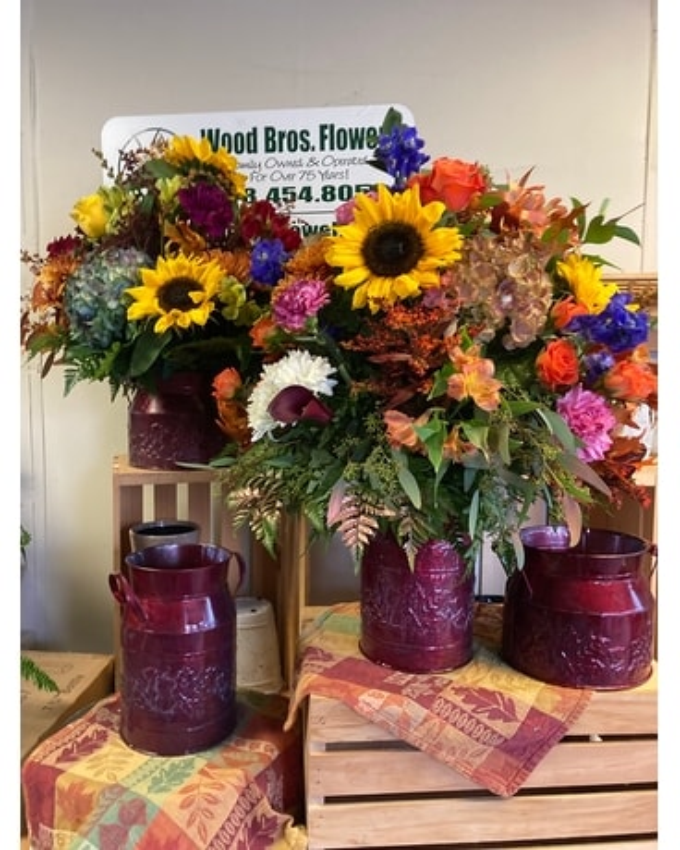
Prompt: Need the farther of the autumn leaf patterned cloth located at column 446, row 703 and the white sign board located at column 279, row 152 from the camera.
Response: white sign board

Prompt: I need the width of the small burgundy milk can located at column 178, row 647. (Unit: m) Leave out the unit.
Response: 0.14

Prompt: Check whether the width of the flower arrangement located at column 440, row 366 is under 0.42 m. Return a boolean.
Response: False

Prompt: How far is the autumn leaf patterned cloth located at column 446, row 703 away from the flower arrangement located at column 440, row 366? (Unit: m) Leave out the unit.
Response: 0.40

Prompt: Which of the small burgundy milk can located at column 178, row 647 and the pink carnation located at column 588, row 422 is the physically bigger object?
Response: small burgundy milk can

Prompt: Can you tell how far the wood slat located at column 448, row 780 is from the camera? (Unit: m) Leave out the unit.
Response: 1.42

